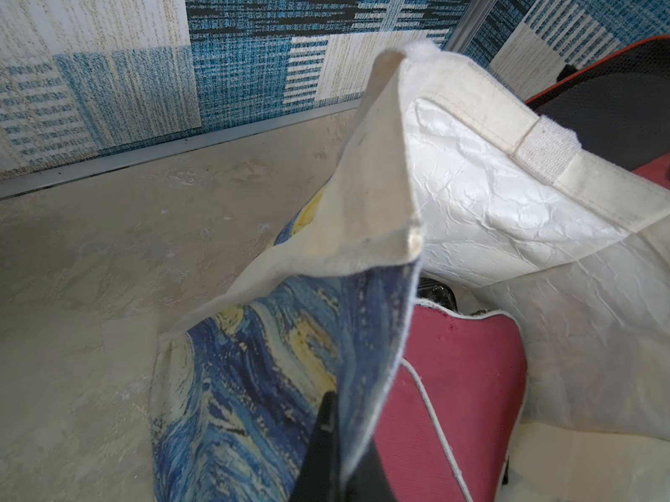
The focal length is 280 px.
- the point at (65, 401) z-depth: 25.0 centimetres.
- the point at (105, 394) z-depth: 25.9 centimetres.
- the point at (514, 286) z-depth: 29.4 centimetres.
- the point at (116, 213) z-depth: 32.5 centimetres.
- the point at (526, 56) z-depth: 54.5 centimetres.
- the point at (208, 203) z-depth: 36.3 centimetres.
